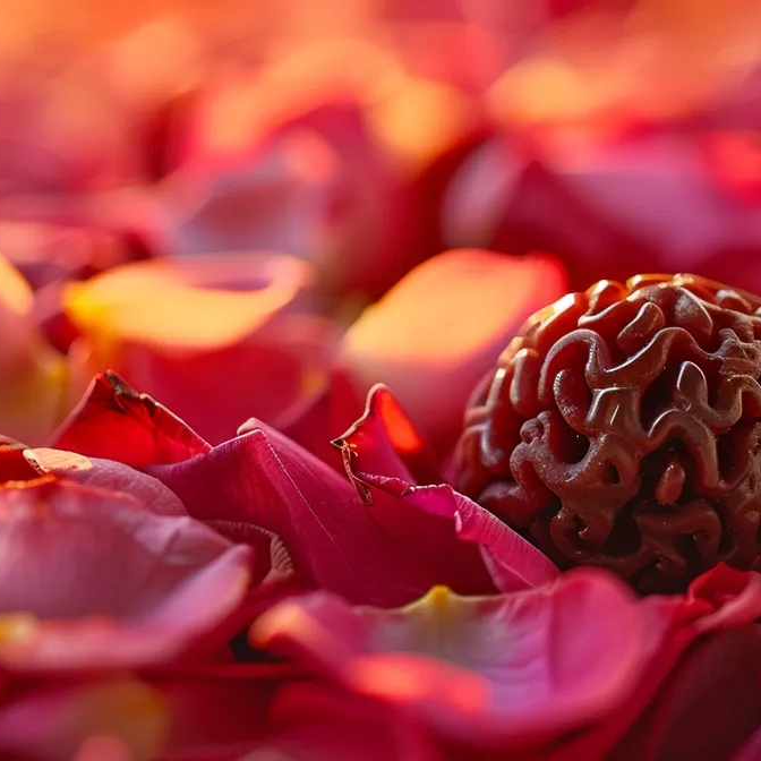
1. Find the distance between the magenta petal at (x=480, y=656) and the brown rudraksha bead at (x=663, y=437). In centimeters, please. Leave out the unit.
2
